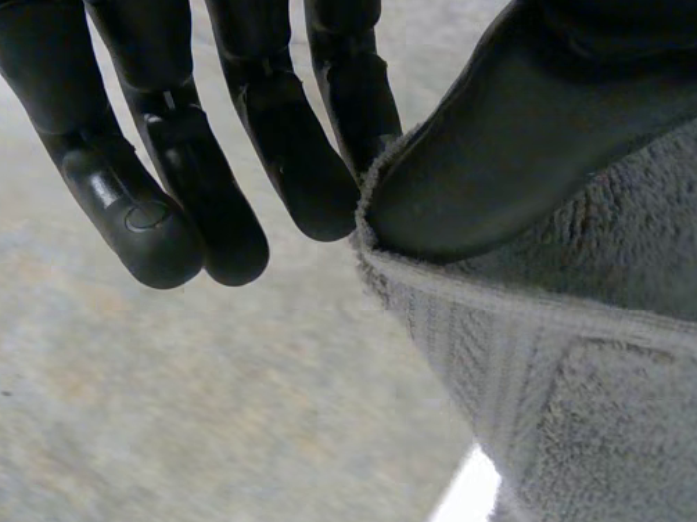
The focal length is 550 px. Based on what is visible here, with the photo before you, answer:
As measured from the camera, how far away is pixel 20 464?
56.0cm

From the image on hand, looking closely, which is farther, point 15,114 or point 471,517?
point 15,114

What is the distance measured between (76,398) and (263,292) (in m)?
0.24

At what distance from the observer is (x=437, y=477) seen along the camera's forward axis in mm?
596

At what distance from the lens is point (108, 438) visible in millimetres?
572

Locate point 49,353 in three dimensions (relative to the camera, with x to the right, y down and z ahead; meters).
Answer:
(-0.334, 0.103, 0.582)

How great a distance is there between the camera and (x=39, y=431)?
0.57 m

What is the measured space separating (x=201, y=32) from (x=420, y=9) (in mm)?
267

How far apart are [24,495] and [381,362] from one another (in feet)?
1.37

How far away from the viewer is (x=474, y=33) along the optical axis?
0.69 meters

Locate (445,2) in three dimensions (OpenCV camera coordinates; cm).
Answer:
(11.8, -31.7, 69.0)

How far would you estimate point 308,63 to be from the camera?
2.159 ft

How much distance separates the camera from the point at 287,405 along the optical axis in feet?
1.95

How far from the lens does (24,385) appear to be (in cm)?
57.4

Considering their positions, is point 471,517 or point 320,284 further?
point 320,284

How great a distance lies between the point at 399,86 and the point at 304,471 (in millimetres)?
461

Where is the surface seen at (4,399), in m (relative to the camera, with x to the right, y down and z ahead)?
(-0.380, 0.153, 0.570)

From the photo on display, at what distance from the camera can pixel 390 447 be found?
1.959 feet

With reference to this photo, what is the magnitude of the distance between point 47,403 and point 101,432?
6.9 cm

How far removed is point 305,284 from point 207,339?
0.13 meters

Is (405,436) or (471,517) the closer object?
(471,517)
